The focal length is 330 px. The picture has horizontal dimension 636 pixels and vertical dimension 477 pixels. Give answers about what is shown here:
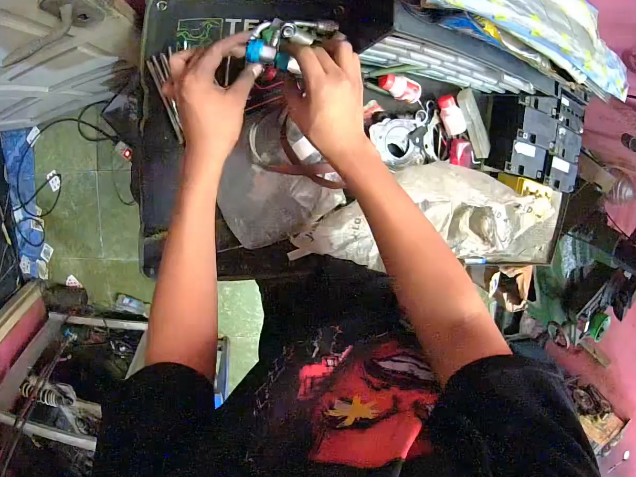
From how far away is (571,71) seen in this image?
0.274m

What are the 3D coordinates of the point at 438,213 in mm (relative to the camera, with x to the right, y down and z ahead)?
(213, -45, 544)

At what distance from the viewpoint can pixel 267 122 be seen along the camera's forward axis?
19.02 inches

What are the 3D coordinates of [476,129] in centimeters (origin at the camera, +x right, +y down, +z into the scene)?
(28.9, -20.0, 51.6)

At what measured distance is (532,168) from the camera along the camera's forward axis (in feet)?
1.771

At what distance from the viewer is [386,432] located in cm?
21.4

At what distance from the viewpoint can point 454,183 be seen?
47.9cm

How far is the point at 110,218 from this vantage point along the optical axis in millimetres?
1164

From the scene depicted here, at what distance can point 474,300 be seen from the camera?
1.004 ft

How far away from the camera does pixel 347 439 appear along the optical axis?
0.224 metres

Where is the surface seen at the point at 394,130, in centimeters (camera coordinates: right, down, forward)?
(12.5, -17.5, 49.6)

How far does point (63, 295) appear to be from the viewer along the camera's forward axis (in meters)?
1.131

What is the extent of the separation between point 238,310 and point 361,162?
1.249 meters

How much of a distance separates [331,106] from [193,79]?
5.70 inches
